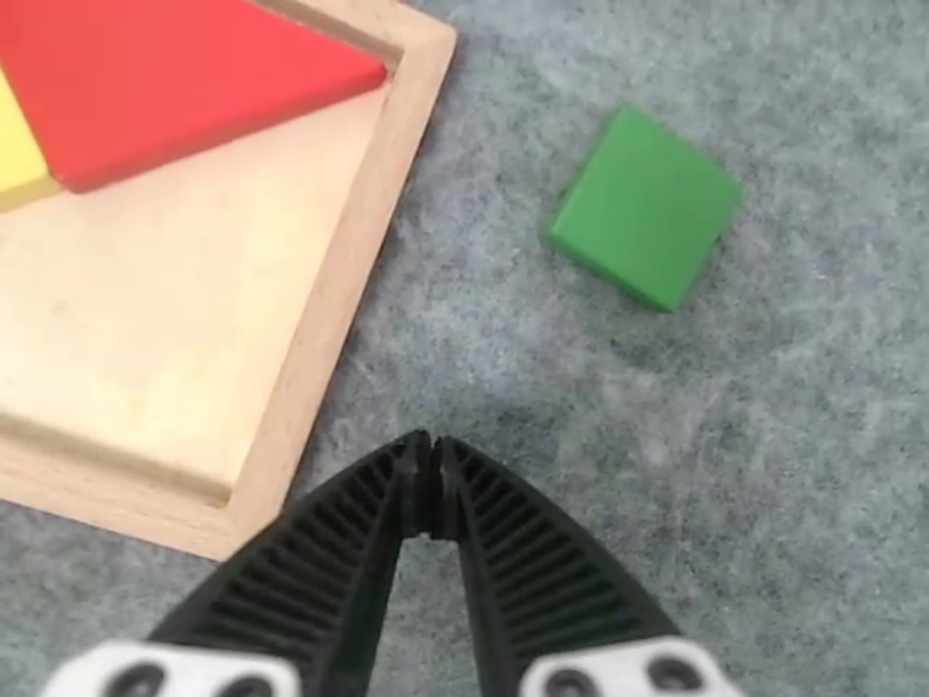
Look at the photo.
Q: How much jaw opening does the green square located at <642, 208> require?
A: 3.6 cm
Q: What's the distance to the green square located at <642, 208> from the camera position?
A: 15.3 cm
